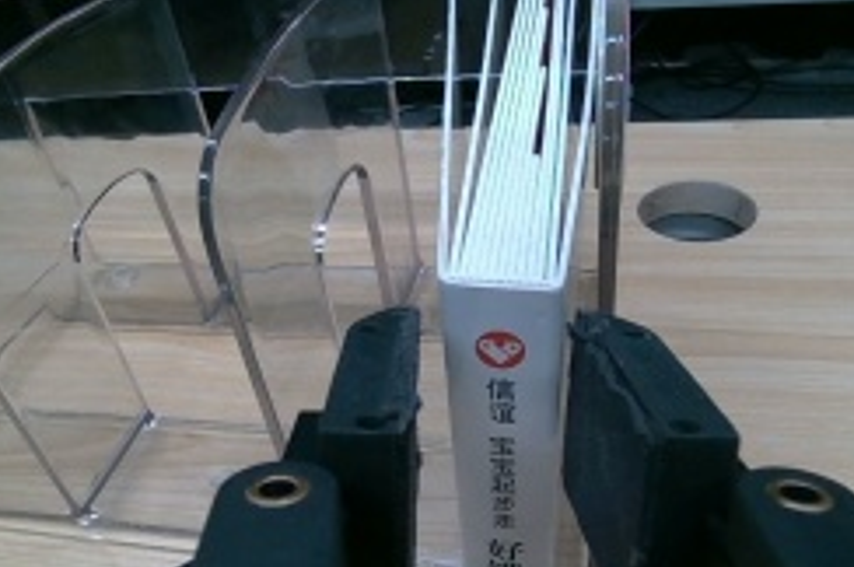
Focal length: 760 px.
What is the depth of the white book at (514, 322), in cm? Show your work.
Real size ~ 1.5 cm
Endpoints: (444, 317), (566, 326)
Size in pixels = sqrt((566 - 444)**2 + (326 - 317)**2) = 122 px
Distance = focal length * real size / size in pixels = 760 * 1.5 / 122 = 9.3 cm
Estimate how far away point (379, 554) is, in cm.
7.9
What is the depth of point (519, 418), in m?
0.102
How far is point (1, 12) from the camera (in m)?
0.279
